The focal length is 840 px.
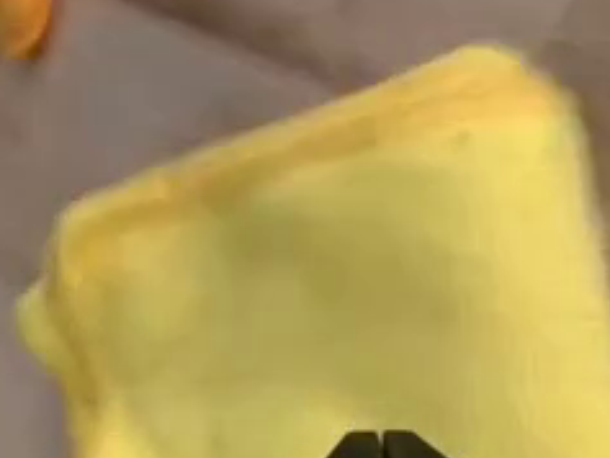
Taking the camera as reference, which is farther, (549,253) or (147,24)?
(147,24)

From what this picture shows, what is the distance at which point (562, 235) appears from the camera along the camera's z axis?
0.159m

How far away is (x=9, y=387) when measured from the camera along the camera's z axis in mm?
274

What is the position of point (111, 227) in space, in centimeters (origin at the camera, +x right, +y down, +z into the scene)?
(-5.1, 0.0, 22.3)

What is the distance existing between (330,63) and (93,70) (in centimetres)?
9.0

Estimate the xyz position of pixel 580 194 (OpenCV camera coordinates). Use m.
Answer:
(0.053, -0.006, 0.164)

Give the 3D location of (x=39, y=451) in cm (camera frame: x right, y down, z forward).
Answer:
(-8.5, 7.1, 26.0)

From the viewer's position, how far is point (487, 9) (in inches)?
7.72

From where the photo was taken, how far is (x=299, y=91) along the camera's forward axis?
0.223m

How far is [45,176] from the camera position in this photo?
0.913 ft

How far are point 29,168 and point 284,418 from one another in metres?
0.144

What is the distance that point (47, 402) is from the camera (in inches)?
10.32

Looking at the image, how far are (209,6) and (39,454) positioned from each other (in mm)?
147

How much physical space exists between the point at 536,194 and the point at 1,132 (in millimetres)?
202

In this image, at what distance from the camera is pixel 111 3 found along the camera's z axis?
27.1 centimetres

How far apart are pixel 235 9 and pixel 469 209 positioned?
0.108 metres

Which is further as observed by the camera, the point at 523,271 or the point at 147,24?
the point at 147,24

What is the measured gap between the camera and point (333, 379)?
0.181 meters

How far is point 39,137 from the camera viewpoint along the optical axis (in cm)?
28.2

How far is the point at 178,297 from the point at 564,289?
0.096 metres
